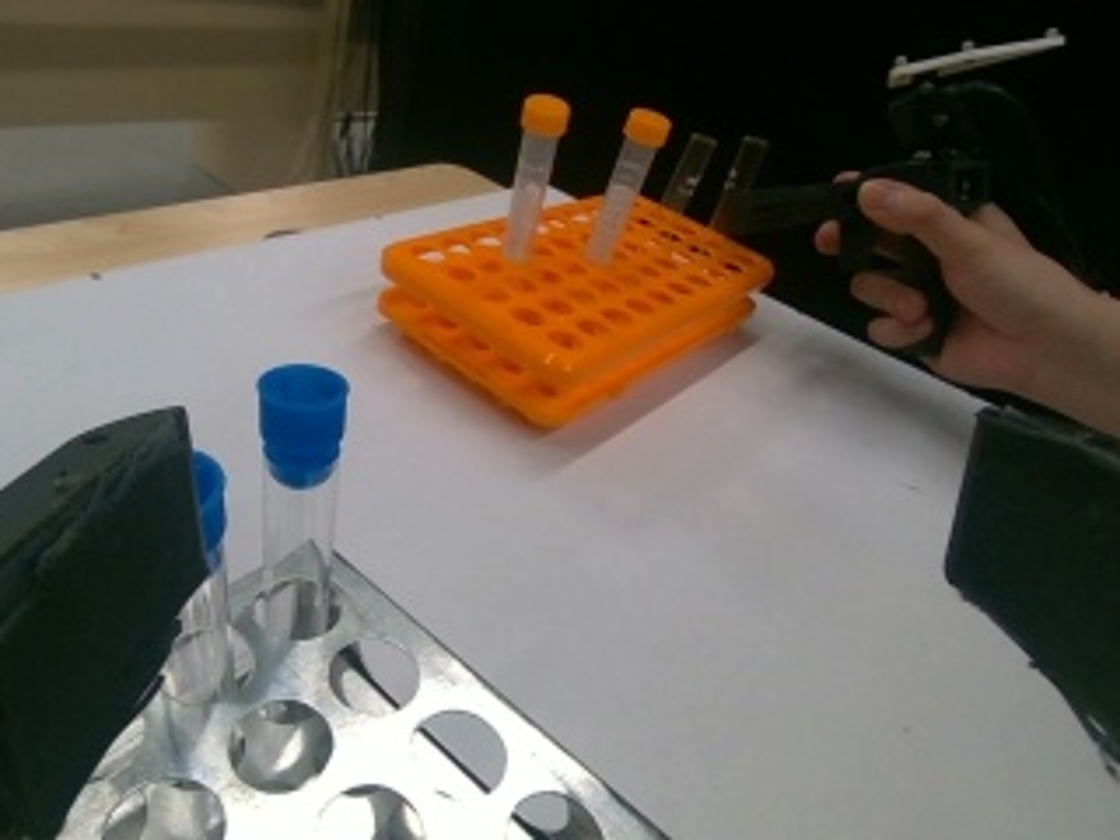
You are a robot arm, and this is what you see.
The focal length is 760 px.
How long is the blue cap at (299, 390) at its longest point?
Around 23 millimeters.

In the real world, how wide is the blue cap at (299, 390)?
Around 15 millimeters.

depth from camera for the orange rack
Around 353 millimeters.

